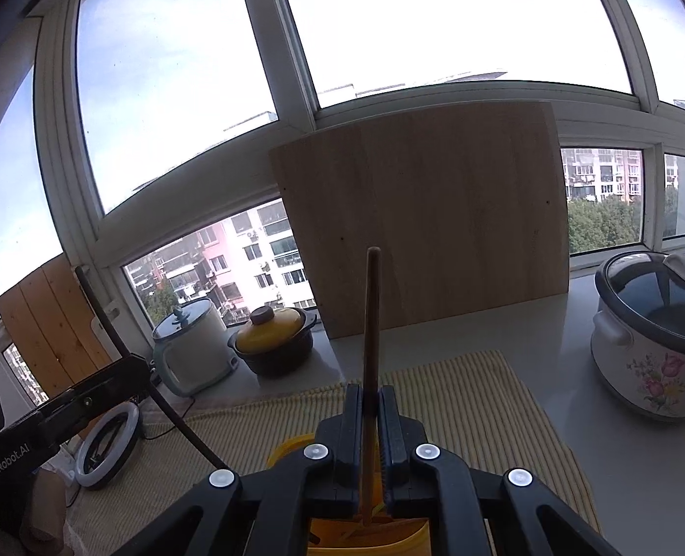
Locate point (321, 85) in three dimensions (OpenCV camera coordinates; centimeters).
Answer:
(-5.2, -41.0, 54.6)

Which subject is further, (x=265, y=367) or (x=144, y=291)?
(x=144, y=291)

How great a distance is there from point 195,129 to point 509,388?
790mm

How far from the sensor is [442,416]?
1.209 ft

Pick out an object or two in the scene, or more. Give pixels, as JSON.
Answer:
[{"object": "brown wooden chopstick", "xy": [373, 315]}, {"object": "ring light", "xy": [107, 441]}, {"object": "rice cooker", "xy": [666, 330]}, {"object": "black chopstick", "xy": [183, 428]}]

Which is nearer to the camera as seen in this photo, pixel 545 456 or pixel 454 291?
pixel 545 456

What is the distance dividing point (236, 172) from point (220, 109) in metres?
0.164

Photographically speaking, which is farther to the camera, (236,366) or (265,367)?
(236,366)

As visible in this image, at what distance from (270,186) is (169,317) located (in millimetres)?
400

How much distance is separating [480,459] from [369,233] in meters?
0.417

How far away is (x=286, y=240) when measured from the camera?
2.276 ft

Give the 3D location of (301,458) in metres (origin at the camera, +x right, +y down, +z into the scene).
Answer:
(-0.012, 0.049, 0.072)

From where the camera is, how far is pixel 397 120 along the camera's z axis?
0.476 metres

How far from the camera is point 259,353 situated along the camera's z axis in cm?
53.1

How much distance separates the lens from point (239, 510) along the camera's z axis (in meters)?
0.056

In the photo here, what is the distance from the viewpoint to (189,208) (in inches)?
23.95

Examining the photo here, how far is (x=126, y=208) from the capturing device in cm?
62.1

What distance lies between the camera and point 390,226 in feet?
1.786
